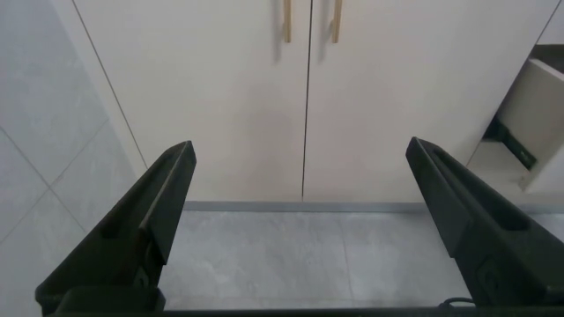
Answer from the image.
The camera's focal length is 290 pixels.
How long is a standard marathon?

About 42.2 km

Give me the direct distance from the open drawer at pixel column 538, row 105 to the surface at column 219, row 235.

0.829 metres

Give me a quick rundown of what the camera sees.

The view faces a pair of closed off-white cabinet doors with slim gold-toned handles, above pale grey tiles. Two black gripper fingers reach in from the lower left and lower right. At the right edge there's a pale, box-like part that looks like an open drawer, with something dark inside.

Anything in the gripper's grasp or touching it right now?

No, the fingers are open with nothing between them.

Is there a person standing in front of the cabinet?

No, nobody's in view.

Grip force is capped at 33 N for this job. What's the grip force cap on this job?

The grip force cap is 33 N.

